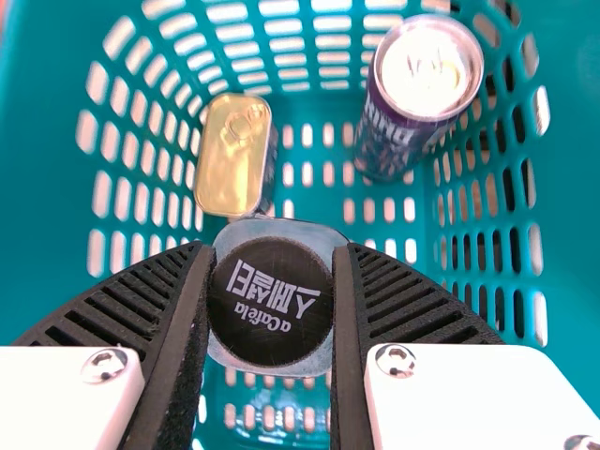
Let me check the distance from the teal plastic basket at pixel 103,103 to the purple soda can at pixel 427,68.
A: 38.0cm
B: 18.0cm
B
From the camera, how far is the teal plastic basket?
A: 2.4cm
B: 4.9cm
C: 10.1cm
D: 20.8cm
D
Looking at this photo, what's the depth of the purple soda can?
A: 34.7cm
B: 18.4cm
B
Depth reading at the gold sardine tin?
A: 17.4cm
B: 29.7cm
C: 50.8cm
B
